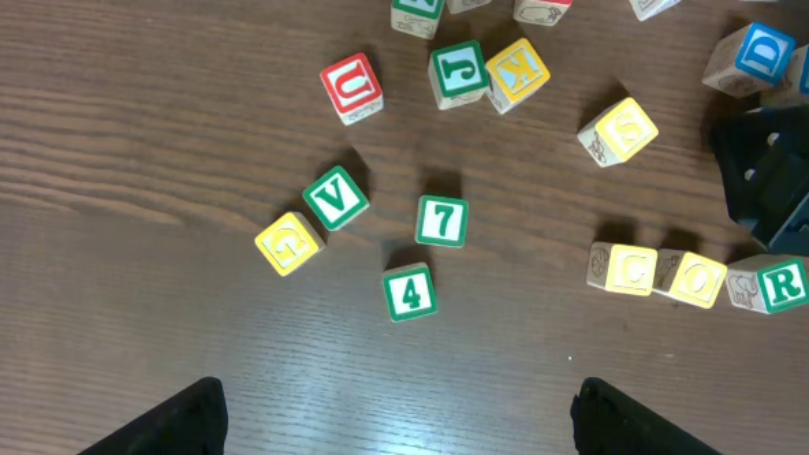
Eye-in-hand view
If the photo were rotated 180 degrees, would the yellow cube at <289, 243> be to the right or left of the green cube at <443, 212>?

right

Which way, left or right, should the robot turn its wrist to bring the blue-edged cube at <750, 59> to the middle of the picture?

right

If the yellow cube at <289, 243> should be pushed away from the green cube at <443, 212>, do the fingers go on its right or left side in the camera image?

right

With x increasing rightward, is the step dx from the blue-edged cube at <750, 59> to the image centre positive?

no

